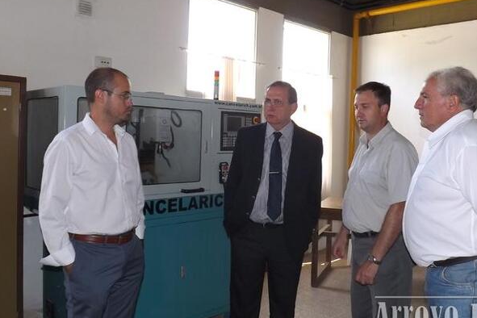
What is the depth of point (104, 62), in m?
3.178
